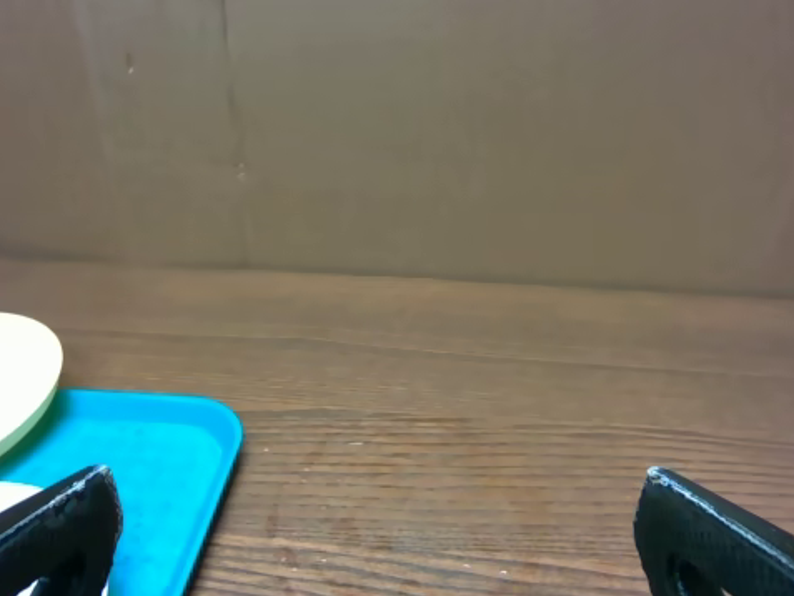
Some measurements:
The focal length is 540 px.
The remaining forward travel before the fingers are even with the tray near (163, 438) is 8.7 in.
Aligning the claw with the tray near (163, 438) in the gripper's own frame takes 5.7 in left and 6.7 in down.
